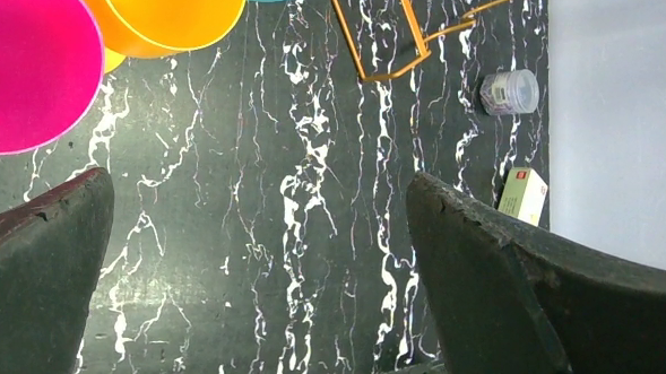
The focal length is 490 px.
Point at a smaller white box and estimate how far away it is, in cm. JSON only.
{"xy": [526, 189], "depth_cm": 67.5}
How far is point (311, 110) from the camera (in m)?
0.505
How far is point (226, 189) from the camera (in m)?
0.443
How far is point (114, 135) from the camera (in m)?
0.388
